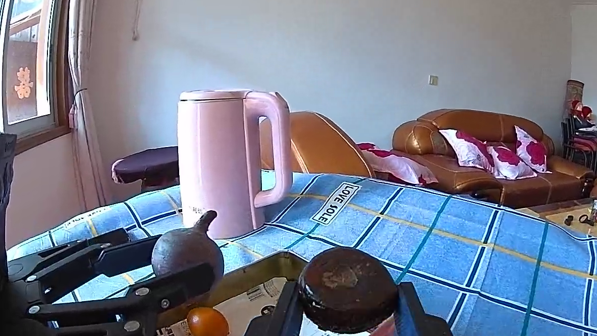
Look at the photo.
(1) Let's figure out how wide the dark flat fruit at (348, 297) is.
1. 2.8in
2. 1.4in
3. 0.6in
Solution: 2.
